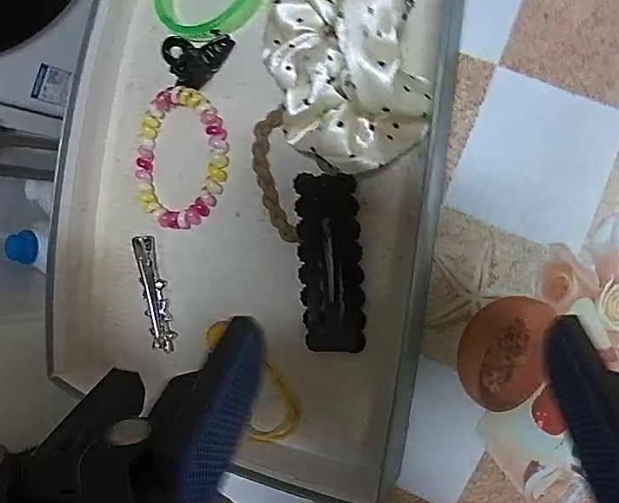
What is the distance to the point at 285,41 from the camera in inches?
9.25

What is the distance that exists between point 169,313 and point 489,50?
0.21 m

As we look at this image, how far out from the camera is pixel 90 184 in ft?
1.00

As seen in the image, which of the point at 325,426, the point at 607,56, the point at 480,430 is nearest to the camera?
the point at 607,56

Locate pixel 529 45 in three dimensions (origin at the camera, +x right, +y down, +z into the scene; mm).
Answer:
(95, -91, 206)

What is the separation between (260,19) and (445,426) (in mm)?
220

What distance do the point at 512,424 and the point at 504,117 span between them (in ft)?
0.45

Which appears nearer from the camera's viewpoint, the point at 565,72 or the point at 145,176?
the point at 565,72

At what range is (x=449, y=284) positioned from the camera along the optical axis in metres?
0.23

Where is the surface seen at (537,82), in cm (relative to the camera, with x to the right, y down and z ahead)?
(9.8, -7.3, 20.5)

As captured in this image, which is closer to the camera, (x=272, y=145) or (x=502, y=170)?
(x=502, y=170)

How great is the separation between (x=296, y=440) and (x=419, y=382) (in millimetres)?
72

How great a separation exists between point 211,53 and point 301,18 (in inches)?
2.46

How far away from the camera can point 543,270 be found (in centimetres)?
20.7

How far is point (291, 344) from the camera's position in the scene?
25.5 centimetres

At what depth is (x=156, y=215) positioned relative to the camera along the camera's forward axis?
0.28 meters

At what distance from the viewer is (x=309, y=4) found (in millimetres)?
221

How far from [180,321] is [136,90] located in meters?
0.14

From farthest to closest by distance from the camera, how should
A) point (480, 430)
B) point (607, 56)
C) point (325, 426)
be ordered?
point (325, 426) → point (480, 430) → point (607, 56)

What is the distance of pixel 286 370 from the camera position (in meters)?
0.26

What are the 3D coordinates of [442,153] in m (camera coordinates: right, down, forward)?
(0.052, -0.038, 0.201)

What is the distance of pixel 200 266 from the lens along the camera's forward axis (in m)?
0.27

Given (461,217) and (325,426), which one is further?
(325,426)
